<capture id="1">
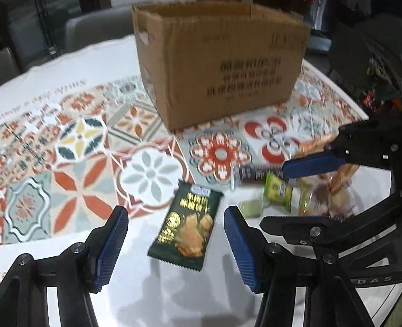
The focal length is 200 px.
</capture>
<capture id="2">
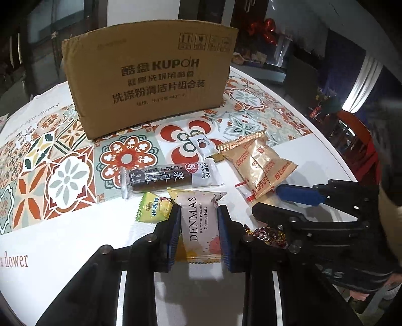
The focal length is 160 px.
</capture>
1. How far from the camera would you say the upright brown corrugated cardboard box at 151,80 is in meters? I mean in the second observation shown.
0.165 m
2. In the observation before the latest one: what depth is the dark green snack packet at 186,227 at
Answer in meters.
0.184 m
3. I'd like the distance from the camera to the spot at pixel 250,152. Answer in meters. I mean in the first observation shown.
0.258 m
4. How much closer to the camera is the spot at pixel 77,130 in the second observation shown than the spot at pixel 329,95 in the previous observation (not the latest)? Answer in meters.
0.182 m
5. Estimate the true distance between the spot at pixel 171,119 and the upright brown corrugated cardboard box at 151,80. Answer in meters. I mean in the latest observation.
0.077 m
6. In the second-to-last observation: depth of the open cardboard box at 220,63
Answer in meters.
0.205 m
